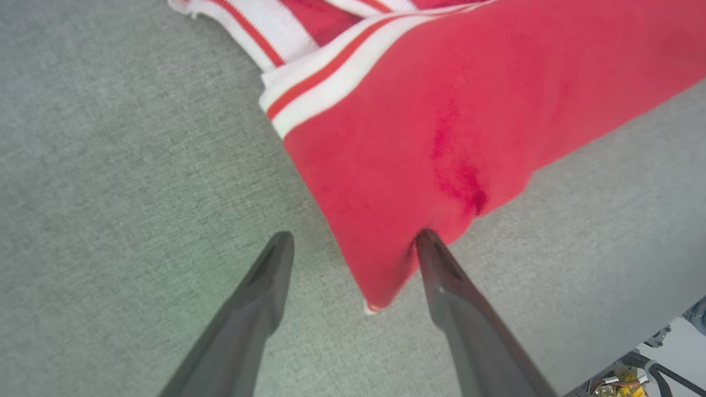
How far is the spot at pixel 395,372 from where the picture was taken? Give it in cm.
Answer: Approx. 15.5 centimeters.
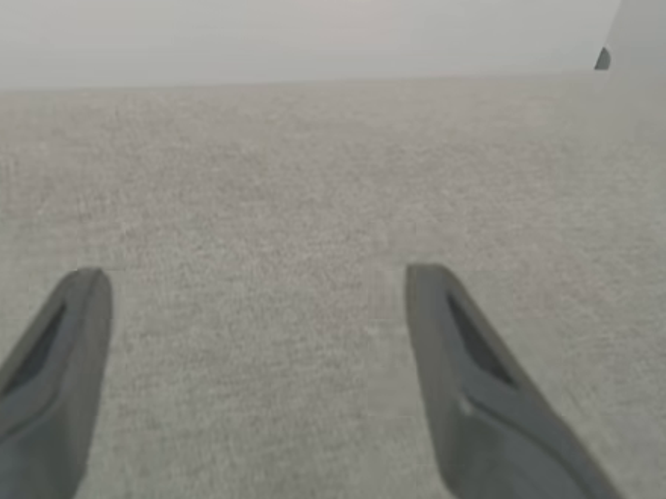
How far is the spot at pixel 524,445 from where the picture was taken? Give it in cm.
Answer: Approx. 7.8 centimeters.
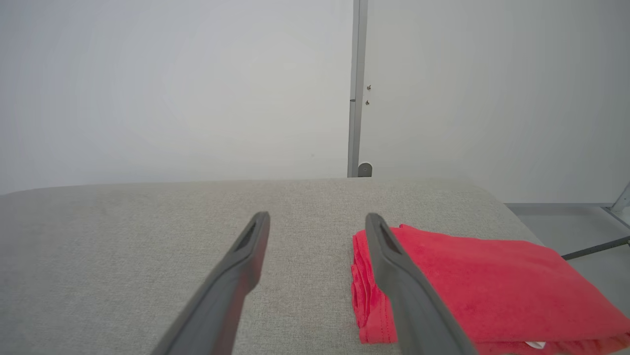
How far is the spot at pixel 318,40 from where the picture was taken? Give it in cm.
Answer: Approx. 53.7 centimeters.
